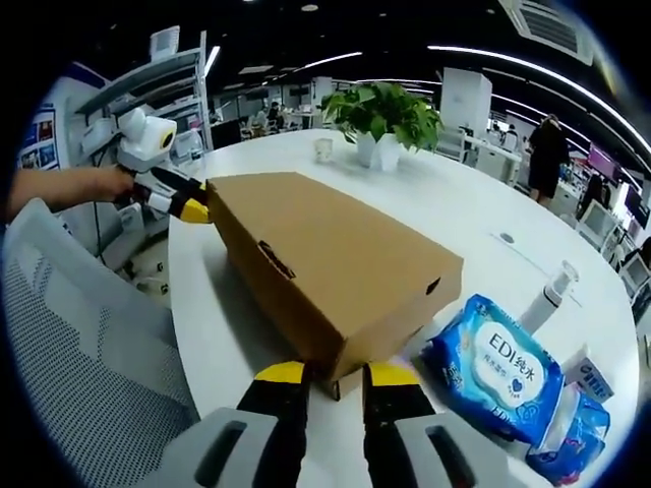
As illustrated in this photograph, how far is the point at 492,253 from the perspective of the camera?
1.083 ft

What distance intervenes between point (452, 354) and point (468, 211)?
423 mm

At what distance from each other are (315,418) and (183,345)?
17.6 cm

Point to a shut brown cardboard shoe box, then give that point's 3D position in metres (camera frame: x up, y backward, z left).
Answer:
[326,259], at (0.001, -0.141, 0.006)

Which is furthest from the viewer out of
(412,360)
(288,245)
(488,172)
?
(488,172)

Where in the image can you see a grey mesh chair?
(71,357)

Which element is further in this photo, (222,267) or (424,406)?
(222,267)

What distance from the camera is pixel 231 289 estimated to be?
0.885 ft

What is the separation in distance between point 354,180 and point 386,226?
1.366 feet

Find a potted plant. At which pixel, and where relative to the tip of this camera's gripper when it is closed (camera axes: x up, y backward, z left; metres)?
[385,117], offset (0.459, -0.366, -0.129)

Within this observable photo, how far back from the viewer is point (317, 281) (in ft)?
0.403

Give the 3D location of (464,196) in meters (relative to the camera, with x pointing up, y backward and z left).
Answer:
(0.188, -0.527, -0.378)

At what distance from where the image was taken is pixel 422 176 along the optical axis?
2.055ft

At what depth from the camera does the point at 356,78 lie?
4.732m

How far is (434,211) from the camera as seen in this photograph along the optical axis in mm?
438

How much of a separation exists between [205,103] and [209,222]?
78.00 inches

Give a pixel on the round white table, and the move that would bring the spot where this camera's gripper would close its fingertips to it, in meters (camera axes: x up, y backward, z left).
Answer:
(488, 208), offset (0.203, -0.353, -0.423)

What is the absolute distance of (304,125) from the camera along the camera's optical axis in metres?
4.784

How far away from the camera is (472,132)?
3603mm

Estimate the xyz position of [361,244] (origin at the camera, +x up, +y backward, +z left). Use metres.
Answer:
(0.012, -0.160, -0.020)

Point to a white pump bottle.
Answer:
[548,295]

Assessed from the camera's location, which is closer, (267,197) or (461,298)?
(267,197)
